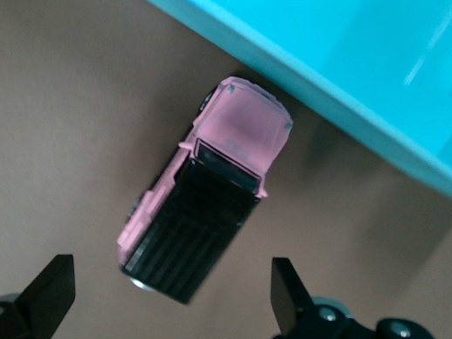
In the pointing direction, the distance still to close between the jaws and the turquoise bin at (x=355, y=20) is 5.8 centimeters.
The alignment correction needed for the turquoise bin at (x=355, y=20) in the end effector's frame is 10.9 centimeters to the right and 12.9 centimeters up.
